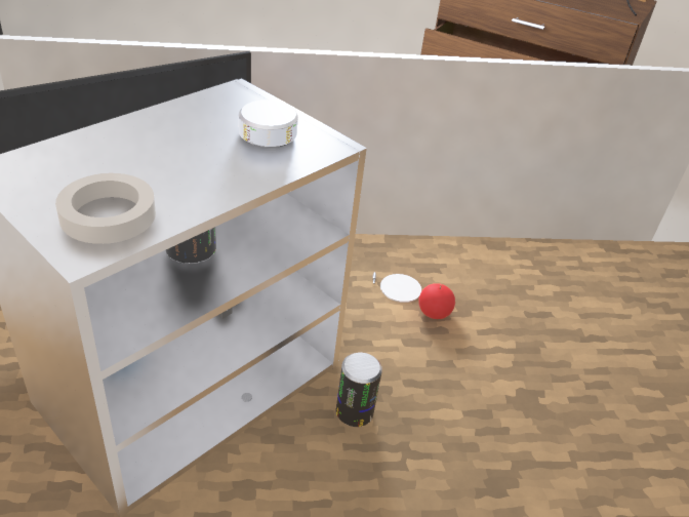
Which of the two, the spot at pixel [215, 93] or the coaster at [401, 288], is further from the camera?
=> the coaster at [401, 288]
Measure the straight-line distance from the coaster at [401, 288] to the can at [268, 123].
=> 2.0 ft
quick check: the can at [268, 123] or the spot at pixel [523, 429] closer to cam?
=> the can at [268, 123]
Please report the distance between the lens and the spot at pixel [490, 452].
=> 3.7 ft
What's the distance from my viewpoint to the spot at pixel [464, 199]?
=> 6.3 ft
Which has more distance from the camera: the spot at pixel [326, 343] or the spot at pixel [336, 79]?
=> the spot at pixel [336, 79]
The spot at pixel [616, 322] is how far from the camera?
=> 4.7 ft
